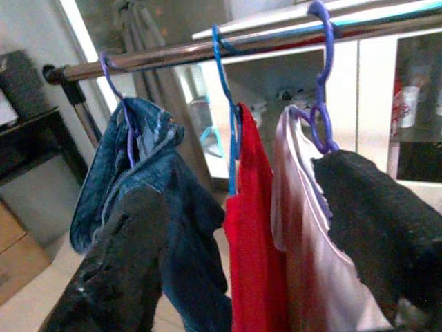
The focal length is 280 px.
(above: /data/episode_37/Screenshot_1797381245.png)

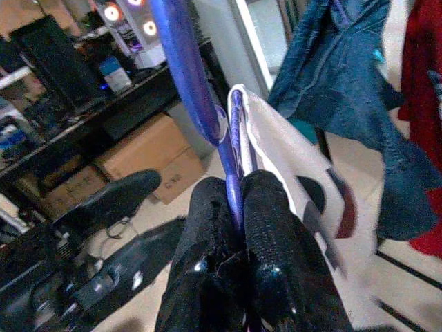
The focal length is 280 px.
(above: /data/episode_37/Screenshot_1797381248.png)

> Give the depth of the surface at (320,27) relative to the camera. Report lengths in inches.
around 15.7 inches
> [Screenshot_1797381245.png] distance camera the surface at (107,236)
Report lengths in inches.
around 2.8 inches
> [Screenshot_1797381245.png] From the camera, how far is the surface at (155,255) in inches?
around 3.2 inches
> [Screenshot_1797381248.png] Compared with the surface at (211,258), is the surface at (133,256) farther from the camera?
yes
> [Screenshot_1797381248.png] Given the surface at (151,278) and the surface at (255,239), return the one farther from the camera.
the surface at (151,278)
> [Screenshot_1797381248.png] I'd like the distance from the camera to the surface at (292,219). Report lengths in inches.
around 2.8 inches
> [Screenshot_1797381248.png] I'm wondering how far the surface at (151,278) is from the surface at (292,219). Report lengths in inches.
around 4.5 inches
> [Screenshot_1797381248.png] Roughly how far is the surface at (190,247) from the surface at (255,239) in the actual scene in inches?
around 0.6 inches
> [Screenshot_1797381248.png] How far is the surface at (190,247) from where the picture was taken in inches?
around 2.5 inches
